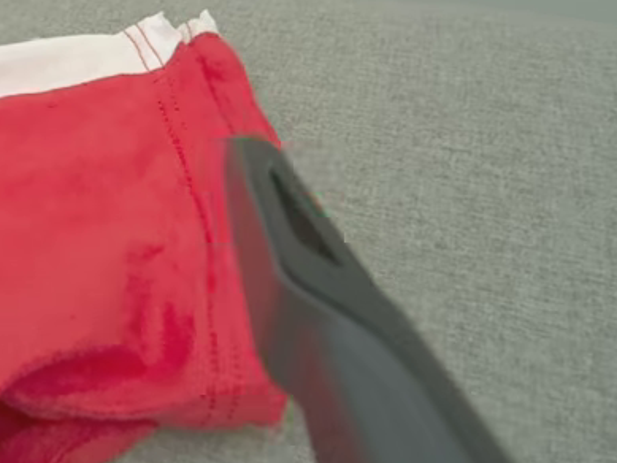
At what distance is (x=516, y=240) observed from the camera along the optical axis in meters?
0.250

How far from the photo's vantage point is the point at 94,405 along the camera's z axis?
0.586 feet

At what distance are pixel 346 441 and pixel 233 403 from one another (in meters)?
0.119

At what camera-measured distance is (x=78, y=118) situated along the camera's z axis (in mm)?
248

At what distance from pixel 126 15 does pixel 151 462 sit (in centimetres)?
18.9

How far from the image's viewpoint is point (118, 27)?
304mm

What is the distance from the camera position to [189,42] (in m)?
0.282

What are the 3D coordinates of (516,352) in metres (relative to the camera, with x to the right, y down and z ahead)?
(0.048, 0.029, 0.227)

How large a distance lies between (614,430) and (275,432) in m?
0.076

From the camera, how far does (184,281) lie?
21.2cm

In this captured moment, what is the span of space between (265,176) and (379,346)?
0.094ft

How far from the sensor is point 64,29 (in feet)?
0.995

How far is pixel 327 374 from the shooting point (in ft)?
0.274

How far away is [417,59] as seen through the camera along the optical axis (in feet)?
1.004

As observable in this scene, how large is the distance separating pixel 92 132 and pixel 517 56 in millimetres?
158

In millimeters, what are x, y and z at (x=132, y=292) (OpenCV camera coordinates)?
(-43, 16, 202)

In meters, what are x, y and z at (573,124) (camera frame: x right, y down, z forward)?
(0.081, -0.035, 0.285)

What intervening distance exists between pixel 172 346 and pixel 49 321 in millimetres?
30
